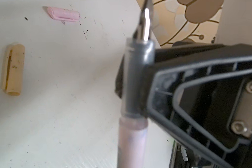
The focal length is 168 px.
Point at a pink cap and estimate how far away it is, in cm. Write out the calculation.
Pixel: (64, 13)
Edges: (47, 12), (79, 17)
Size in the image = √((79 − 47)² + (17 − 12)²) = 32 px
Real size ≈ 5.3 cm
Distance from the camera = focal length × real size / size in the image = 168 × 5.3 / 32 = 27.8 cm
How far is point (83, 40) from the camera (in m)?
0.299
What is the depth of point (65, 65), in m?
0.251
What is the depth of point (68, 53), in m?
0.263
